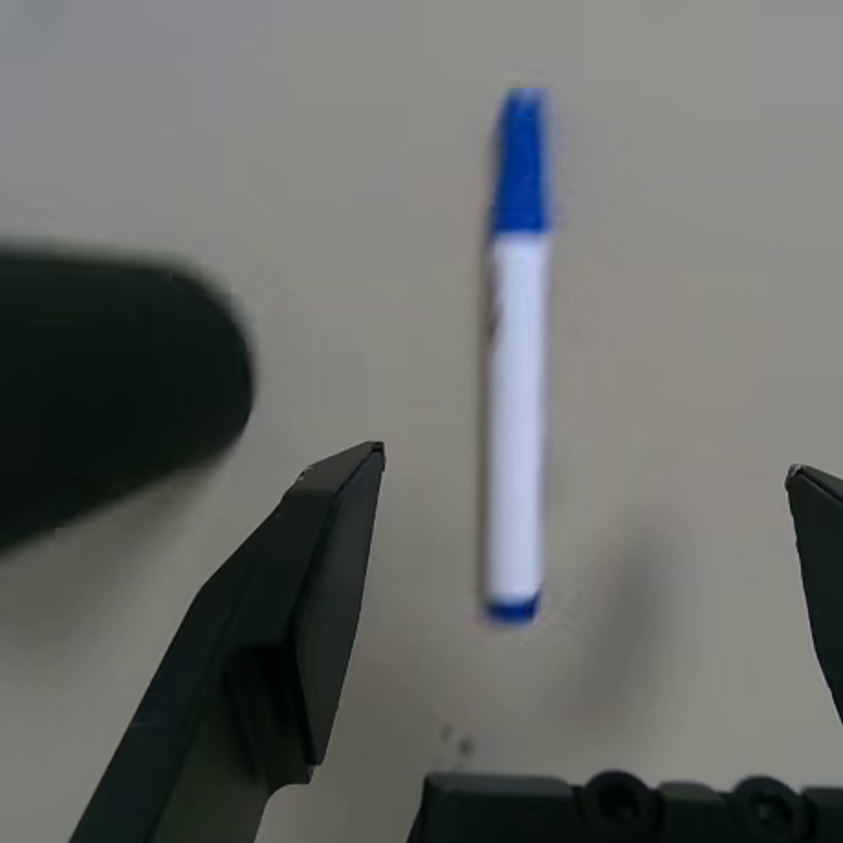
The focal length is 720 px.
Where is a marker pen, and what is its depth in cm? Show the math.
Location: (519, 358)
Edge pixels: (482, 355), (547, 356)
Size in pixels = sqrt((547 - 482)^2 + (356 - 355)^2) = 65 px
Actual size: about 1.8 cm
Distance from the camera = focal length * actual size / size in pixels = 720 * 1.8 / 65 = 19.9 cm
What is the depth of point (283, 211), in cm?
20.2
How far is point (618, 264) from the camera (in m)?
0.183
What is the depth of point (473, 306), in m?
0.195
